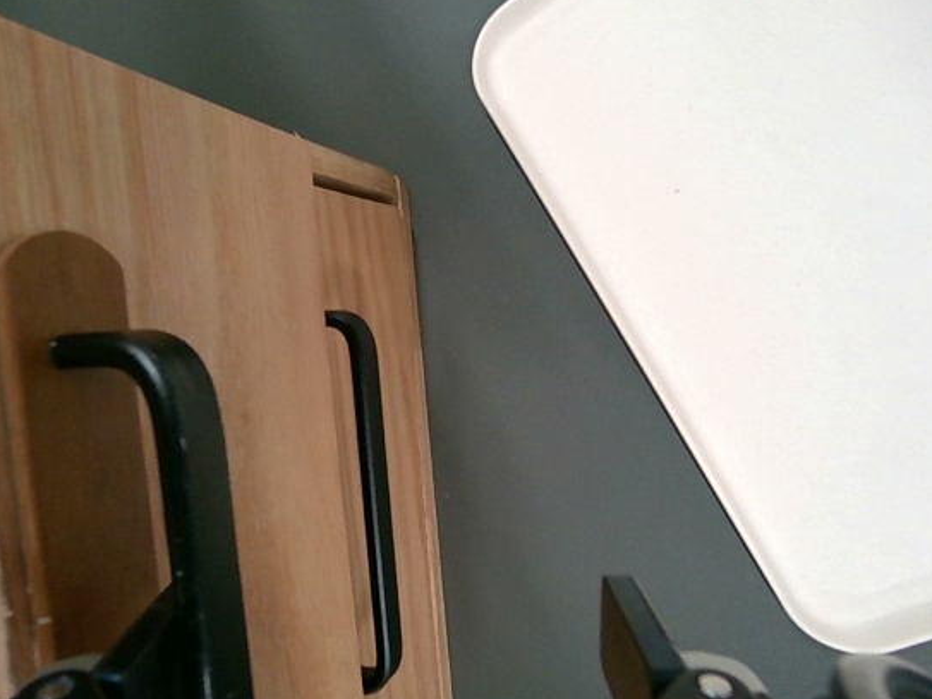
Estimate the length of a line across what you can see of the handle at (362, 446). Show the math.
Actual size: about 16.1 cm
Opposite edges: (349, 311), (386, 680)
Apparent size = sqrt((386 - 349)^2 + (680 - 311)^2) = 371 px
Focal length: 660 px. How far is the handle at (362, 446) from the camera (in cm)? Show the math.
Depth = focal length * actual size / apparent size = 660 * 16.1 / 371 = 28.6 cm
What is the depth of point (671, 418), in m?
0.36
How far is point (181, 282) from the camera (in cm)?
19.0
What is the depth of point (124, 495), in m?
0.16
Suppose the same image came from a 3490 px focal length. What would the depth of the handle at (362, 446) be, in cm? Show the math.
Depth = focal length * actual size / apparent size = 3490 * 16.1 / 371 = 151.5 cm
